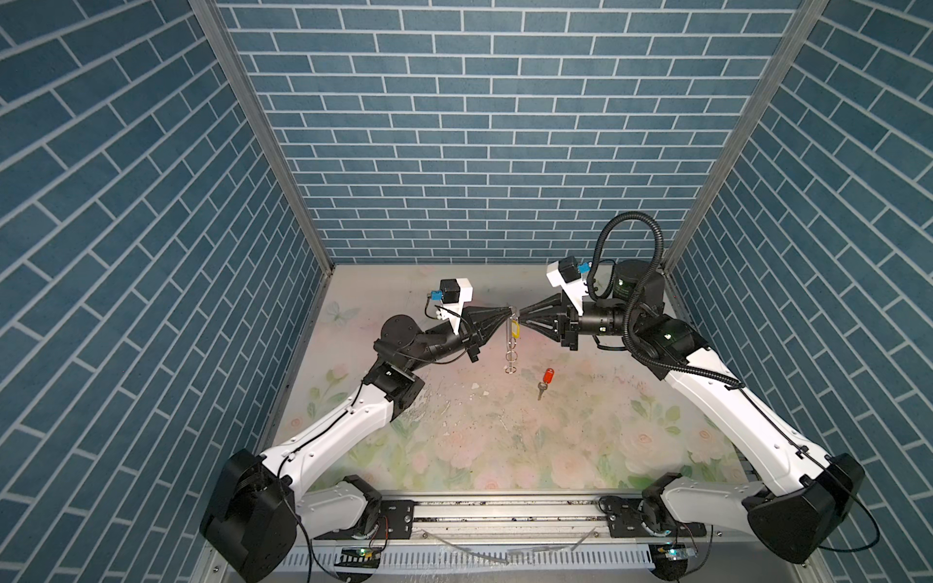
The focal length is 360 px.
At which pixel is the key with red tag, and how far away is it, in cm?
(548, 375), 96.6 cm
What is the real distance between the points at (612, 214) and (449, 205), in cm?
50.4
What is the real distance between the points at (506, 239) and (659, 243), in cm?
76.4
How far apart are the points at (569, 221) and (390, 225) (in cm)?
56.6
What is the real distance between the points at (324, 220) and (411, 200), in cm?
29.6
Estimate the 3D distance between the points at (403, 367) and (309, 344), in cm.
59.9
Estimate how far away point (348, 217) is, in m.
1.122
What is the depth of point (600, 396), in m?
0.932
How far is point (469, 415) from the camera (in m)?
0.902
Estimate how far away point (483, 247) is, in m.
1.215
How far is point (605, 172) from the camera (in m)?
1.003
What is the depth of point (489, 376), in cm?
97.2
